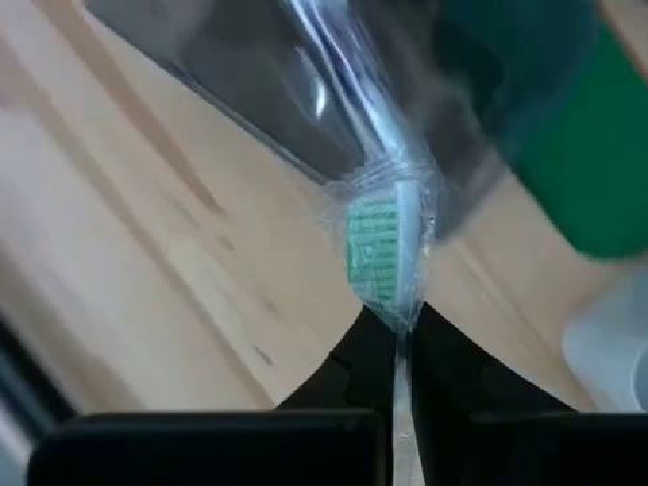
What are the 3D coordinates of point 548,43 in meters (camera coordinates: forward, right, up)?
(0.257, 0.139, 0.123)

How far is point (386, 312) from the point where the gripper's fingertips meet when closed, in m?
0.017

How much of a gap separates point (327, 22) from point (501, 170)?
0.448 ft

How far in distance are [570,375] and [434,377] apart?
23.7 cm

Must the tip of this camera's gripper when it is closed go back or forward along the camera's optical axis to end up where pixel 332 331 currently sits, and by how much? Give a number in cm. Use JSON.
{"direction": "forward", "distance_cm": 15.9}

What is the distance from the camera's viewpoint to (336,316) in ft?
0.875

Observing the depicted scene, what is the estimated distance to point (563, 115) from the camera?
0.257 metres

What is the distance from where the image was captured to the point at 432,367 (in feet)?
0.249

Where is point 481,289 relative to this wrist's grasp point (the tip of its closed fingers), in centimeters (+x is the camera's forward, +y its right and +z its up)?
(15.4, 7.6, -0.9)

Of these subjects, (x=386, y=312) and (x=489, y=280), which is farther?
(x=489, y=280)

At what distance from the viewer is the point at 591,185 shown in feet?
0.842

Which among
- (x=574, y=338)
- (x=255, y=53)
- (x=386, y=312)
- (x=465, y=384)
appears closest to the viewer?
(x=465, y=384)

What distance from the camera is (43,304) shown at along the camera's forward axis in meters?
0.274

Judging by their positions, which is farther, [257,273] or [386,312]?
[257,273]

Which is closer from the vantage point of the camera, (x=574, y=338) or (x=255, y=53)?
(x=574, y=338)

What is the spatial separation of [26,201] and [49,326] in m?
0.074

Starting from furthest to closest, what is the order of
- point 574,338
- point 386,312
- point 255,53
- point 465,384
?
point 255,53
point 574,338
point 386,312
point 465,384

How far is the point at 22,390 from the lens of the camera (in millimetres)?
262

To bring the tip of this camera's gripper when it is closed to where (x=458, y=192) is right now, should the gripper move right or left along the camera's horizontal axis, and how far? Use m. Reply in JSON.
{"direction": "right", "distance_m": 0.061}

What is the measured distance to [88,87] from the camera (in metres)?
0.272

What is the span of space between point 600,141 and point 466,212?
0.096 metres

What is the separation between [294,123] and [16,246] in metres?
0.179

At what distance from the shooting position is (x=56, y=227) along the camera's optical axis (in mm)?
273

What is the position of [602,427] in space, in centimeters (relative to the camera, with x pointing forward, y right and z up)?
(3.2, 2.2, -1.5)

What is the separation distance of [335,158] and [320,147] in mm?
11

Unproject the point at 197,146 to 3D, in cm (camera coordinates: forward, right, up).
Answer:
(26.9, -7.4, 5.7)

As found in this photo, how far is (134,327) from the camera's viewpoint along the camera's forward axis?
0.893ft
